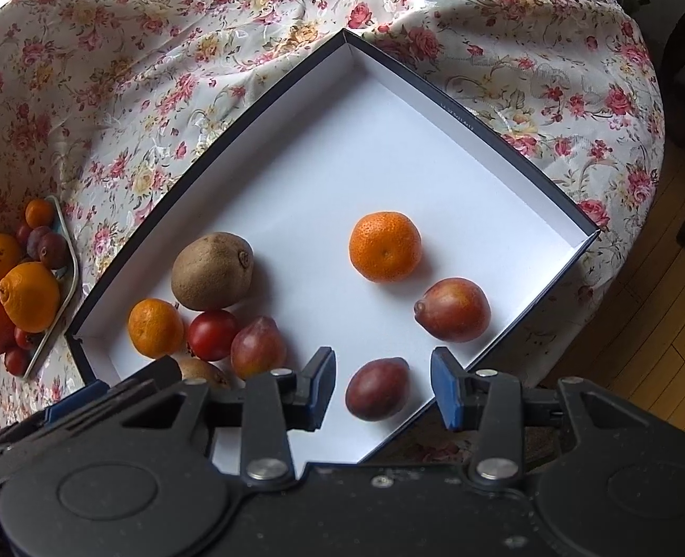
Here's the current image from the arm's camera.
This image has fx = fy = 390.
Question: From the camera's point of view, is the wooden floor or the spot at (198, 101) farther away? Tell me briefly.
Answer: The wooden floor is more distant.

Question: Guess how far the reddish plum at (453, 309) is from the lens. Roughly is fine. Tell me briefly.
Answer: About 0.20 m.

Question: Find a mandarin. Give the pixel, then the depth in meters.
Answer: (385, 245), 0.21 m

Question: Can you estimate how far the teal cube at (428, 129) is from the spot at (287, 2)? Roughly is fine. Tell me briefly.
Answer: This photo doesn't show any teal cube.

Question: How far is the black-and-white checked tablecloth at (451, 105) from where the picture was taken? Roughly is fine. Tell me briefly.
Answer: I don't see the black-and-white checked tablecloth anywhere in the frame.

